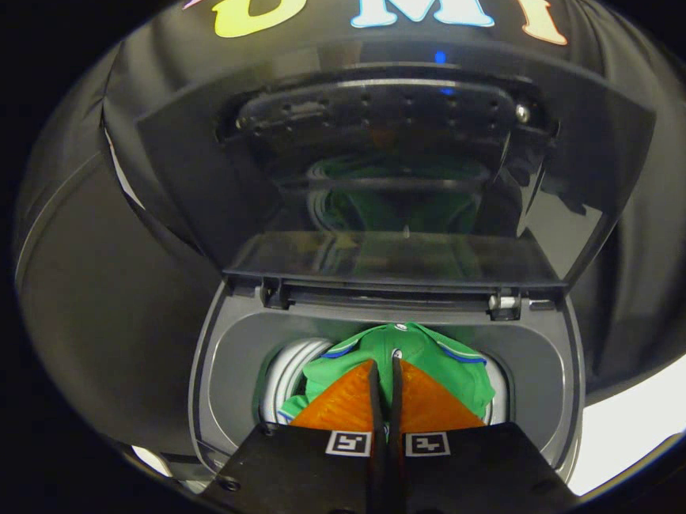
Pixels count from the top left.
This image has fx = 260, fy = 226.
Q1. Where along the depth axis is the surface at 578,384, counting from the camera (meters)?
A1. About 0.121 m

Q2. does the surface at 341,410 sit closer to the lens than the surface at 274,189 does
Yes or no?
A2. Yes

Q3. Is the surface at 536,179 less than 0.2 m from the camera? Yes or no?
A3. Yes

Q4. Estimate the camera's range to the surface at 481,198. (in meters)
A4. About 0.142 m

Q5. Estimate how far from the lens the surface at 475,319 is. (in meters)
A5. About 0.203 m

